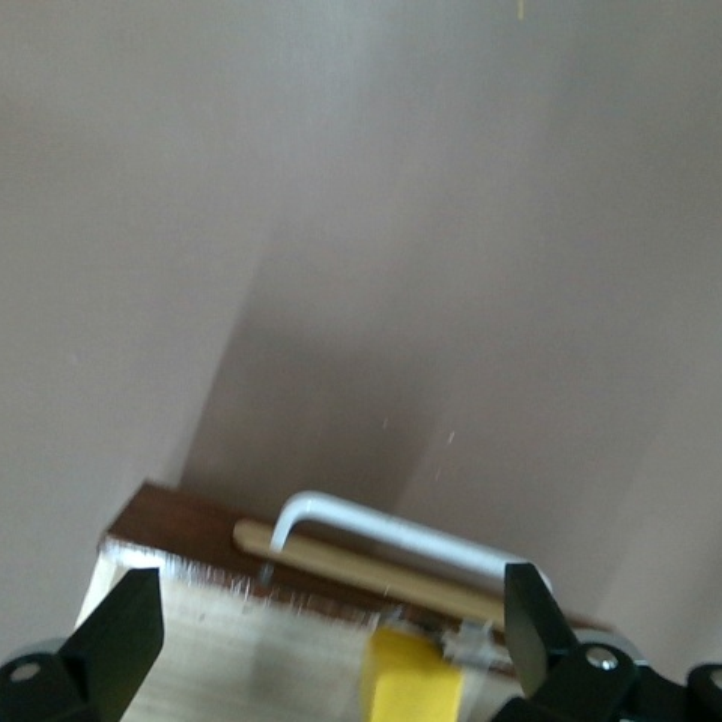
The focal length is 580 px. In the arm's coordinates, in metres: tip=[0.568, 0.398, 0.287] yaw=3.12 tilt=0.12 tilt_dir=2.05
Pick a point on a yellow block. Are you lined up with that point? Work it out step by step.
Yellow block: pixel (408, 683)
Going straight down, the gripper lands at: (334, 360)
Error right in the image ≈ 0.036 m
Error up in the image ≈ -0.146 m
Image right, in the arm's axes = (cos(yaw), sin(yaw)) = (cos(3.12), sin(3.12)) = (-1.000, 0.022)
Image up, in the arm's axes = (-sin(yaw), cos(yaw)) = (-0.022, -1.000)
Move = error right × image right + error up × image up = 0.036 × (-1.000, 0.022) + (-0.146) × (-0.022, -1.000) = (-0.033, 0.147) m
Goal = tip + move = (0.568, 0.398) + (-0.033, 0.147) = (0.535, 0.545) m
Distance to move = √((-0.033)² + 0.147²) = 0.151 m
Lined up (within 0.02 m)? 0.151 ≥ 0.02, so no
